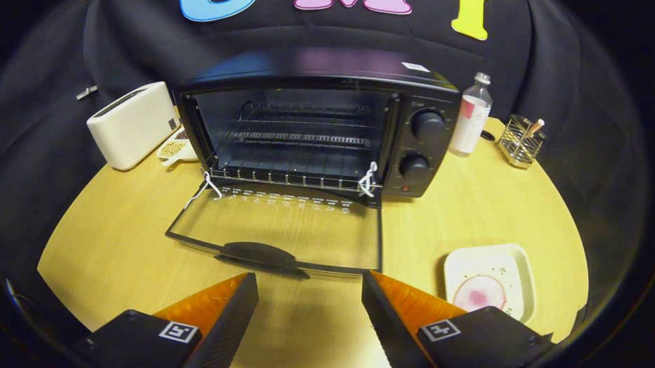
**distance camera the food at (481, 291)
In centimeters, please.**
approximately 21.2 centimeters

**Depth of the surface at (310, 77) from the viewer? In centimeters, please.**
approximately 20.4 centimeters

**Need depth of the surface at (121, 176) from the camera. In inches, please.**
approximately 15.3 inches

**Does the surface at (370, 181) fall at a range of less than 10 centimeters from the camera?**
no

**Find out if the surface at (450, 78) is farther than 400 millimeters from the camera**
yes

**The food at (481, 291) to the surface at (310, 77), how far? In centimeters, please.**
approximately 34.8 centimeters

